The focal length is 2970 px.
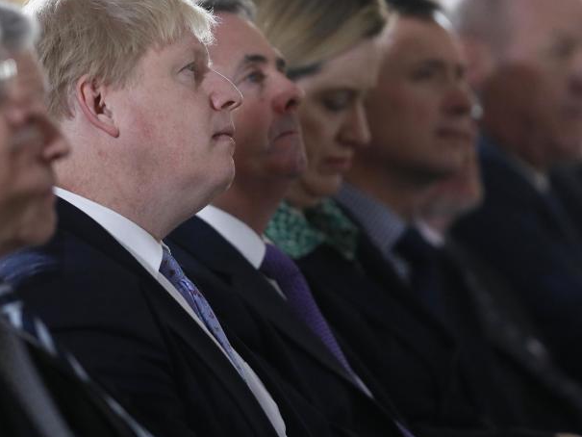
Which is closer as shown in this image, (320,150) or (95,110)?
(95,110)

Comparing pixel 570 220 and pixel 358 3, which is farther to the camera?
pixel 570 220

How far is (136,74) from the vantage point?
4.91 m

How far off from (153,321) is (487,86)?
18.3ft

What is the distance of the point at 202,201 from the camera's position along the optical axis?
195 inches

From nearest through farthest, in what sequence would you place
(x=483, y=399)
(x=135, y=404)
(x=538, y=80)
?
(x=135, y=404), (x=483, y=399), (x=538, y=80)

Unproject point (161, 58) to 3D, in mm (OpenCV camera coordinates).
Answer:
(-216, -266, 4930)

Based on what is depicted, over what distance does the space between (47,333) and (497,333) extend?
4149mm

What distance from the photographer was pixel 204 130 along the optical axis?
496 centimetres

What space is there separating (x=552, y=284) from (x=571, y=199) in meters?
1.99

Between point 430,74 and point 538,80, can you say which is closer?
point 430,74

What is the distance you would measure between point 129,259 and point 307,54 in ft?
6.45

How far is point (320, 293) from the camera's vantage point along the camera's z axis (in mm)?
6309

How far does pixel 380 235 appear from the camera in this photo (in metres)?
7.36

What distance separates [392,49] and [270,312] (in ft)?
7.24

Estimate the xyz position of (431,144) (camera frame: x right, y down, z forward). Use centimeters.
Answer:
(36, -19, 752)

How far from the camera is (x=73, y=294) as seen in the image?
4.38 metres

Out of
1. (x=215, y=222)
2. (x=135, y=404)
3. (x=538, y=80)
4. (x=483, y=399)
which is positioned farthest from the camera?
(x=538, y=80)

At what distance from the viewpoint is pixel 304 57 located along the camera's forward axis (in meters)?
6.51

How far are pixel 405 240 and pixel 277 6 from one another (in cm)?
118

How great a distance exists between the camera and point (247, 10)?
6.02 meters

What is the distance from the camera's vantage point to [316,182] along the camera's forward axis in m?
6.42

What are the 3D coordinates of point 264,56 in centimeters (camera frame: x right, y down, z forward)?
(-5, -32, 587)
